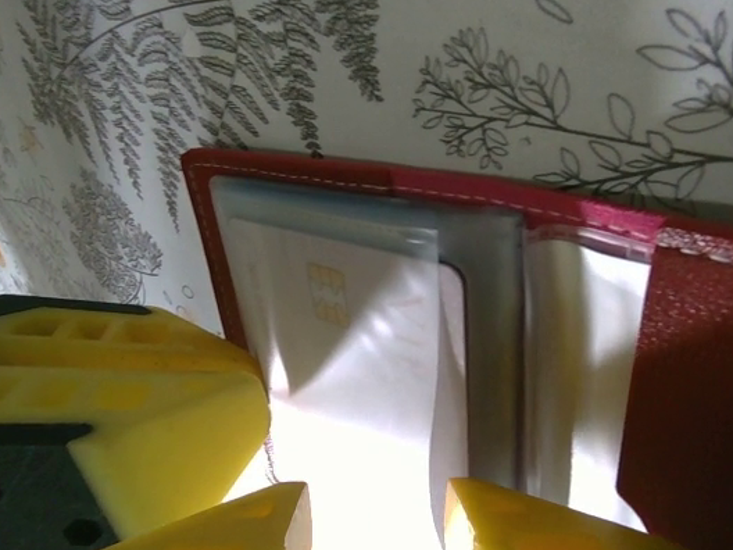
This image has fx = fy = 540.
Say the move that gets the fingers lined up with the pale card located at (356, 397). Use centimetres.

0.4 cm to the left, then 0.8 cm up

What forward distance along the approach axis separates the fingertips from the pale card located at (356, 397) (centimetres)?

2.0 cm

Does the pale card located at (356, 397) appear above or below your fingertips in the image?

above

